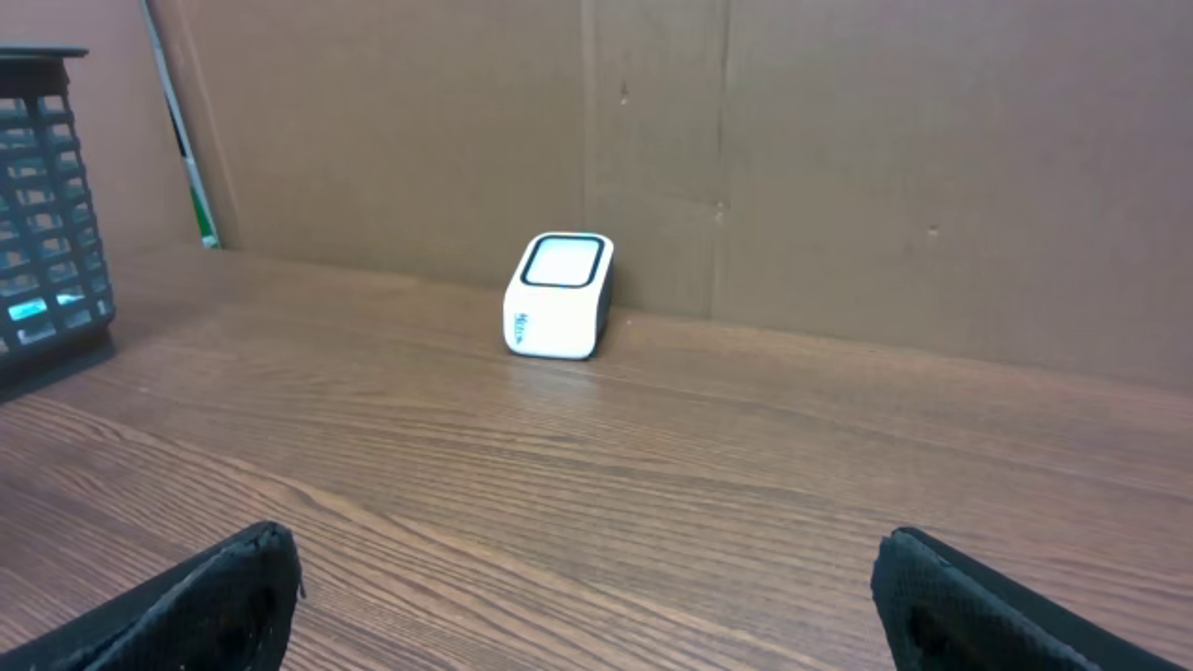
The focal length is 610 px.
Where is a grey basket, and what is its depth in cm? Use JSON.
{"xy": [56, 287], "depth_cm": 53.7}
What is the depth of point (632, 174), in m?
0.63
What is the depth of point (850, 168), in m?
0.54
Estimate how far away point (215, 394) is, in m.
0.53
